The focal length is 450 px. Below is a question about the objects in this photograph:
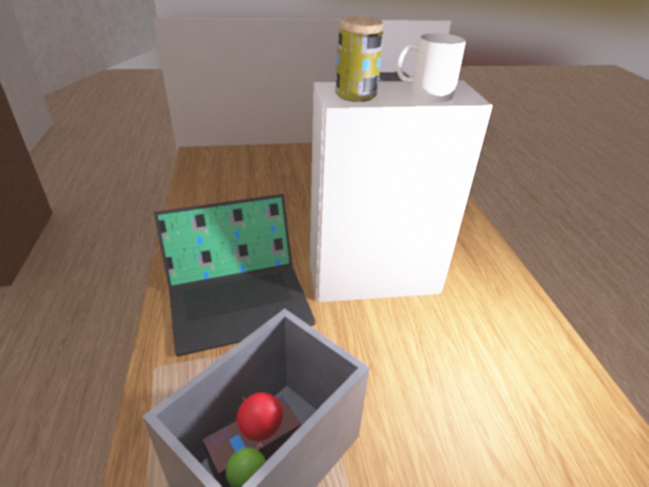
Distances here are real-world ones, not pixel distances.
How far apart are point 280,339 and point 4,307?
1711 mm

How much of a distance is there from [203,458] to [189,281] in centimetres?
48.7

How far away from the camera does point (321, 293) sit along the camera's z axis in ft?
3.811

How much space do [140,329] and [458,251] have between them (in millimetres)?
922

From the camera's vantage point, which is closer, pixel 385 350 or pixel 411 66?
pixel 385 350

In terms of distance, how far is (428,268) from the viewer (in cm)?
115.8

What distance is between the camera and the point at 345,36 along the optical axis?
0.826 metres

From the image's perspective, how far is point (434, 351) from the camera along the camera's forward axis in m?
1.063

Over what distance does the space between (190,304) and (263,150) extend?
911mm

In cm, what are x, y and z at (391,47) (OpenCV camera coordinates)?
(26.3, -76.5, 175.0)

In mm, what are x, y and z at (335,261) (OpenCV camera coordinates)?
(26, 43, 1100)

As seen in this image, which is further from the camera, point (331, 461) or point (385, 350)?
point (385, 350)

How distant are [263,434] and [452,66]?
75.4cm

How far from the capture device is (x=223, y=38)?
1.638m

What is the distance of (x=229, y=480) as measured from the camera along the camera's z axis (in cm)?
69.3

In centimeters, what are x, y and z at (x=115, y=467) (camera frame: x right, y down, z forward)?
(-38.4, 41.0, 82.3)

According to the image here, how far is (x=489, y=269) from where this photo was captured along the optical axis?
1310mm

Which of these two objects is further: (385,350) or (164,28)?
(164,28)

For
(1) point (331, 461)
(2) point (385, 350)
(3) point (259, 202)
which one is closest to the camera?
(1) point (331, 461)

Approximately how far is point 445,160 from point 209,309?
0.668 m

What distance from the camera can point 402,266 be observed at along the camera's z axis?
3.743ft

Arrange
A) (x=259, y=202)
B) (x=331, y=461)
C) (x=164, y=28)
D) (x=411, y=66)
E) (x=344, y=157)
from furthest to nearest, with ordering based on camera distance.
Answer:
(x=411, y=66)
(x=164, y=28)
(x=259, y=202)
(x=344, y=157)
(x=331, y=461)

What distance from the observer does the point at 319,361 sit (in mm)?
827
